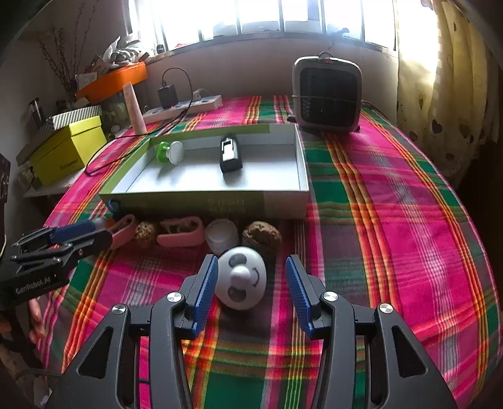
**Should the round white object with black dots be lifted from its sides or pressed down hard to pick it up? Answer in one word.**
sides

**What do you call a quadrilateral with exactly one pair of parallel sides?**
a trapezoid (or trapezium)

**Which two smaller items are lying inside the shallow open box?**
a green-and-white spool and a small black-and-white device

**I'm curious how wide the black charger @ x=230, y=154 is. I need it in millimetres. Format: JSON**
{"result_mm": 24}

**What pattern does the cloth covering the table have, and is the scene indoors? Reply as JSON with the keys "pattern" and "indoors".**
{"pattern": "plaid", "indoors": true}

